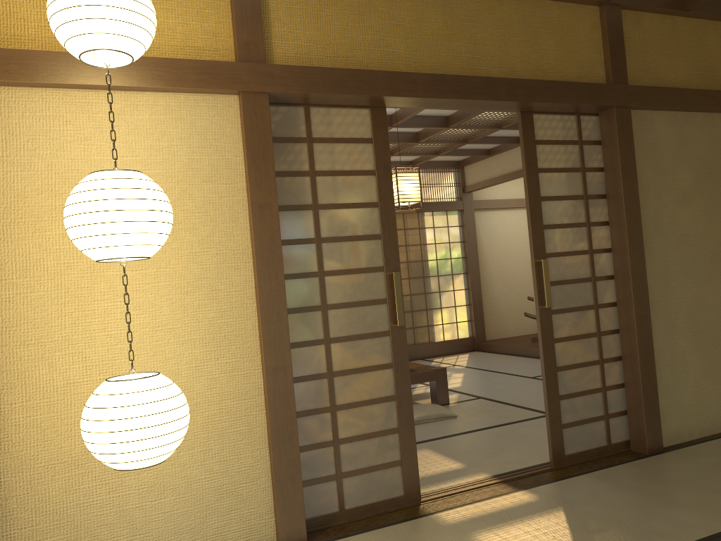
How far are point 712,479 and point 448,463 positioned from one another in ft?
5.01

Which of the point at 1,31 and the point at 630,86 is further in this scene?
the point at 630,86

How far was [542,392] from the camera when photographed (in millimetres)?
6163

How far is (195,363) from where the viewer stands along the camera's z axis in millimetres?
2936

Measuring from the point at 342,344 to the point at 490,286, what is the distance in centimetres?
698

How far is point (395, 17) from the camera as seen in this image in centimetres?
346

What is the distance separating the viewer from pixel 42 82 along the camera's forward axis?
2676mm

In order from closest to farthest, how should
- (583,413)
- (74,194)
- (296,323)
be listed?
1. (74,194)
2. (296,323)
3. (583,413)

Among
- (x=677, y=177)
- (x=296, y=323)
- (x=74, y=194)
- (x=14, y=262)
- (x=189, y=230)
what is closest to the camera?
(x=74, y=194)

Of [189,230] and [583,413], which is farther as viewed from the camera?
[583,413]

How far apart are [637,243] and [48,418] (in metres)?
3.49

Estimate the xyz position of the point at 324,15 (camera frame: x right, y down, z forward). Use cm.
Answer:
(-19, -134, 329)

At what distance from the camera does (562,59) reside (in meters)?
3.91

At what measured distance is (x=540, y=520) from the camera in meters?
3.07

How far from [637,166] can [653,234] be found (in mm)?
461

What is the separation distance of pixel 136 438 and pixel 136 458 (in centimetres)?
8

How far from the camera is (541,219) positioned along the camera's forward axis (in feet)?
12.9

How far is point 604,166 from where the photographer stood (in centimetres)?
412

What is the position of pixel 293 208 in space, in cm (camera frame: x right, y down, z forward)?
(-36, -33, 330)

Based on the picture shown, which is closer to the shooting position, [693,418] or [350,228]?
[350,228]

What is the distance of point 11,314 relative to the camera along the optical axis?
2.65 meters

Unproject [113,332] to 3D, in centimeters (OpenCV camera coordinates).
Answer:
(-111, 28, 280)

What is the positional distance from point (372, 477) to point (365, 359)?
64cm
